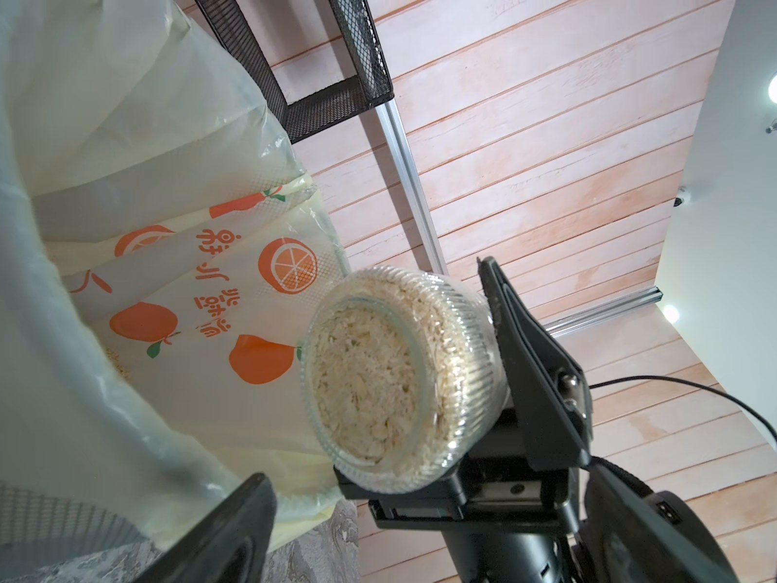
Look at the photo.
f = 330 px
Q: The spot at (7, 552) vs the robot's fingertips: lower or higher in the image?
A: lower
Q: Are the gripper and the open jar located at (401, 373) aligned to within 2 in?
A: yes
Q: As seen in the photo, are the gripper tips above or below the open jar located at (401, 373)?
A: below
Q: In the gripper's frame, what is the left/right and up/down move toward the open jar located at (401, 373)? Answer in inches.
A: left 0.4 in; up 1.0 in
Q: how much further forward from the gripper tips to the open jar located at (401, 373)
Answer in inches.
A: approximately 0.6 in
